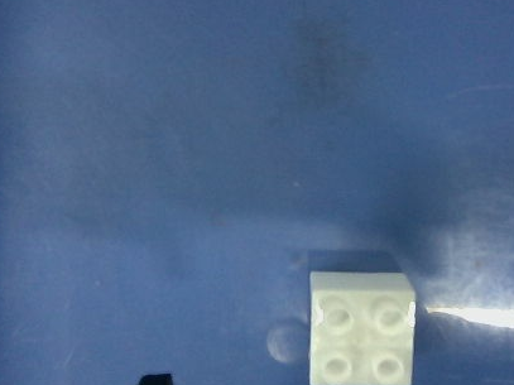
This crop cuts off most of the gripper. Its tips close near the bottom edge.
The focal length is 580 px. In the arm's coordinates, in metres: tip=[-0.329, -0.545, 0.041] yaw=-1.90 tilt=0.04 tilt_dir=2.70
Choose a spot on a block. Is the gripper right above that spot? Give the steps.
Block: at (364, 312)
Going straight down, the gripper lands at: (349, 337)
Gap right in the image ~ 0.005 m
Gap up in the image ~ 0.008 m
Image right, in the arm's axes = (cos(yaw), sin(yaw)) = (cos(-1.90), sin(-1.90)) = (-0.323, -0.946)
Image up, in the arm's axes = (-sin(yaw), cos(yaw)) = (0.946, -0.323)
Move = gap right * image right + gap up * image up = 0.005 * (-0.323, -0.946) + 0.008 * (0.946, -0.323) = (0.006, -0.007) m
New position = tip + move = (-0.329, -0.545) + (0.006, -0.007) = (-0.323, -0.552) m
Length of the move = sqrt(0.006**2 + (-0.007)**2) = 0.009 m
Lined up (within 0.02 m)? 0.009 < 0.02, so yes
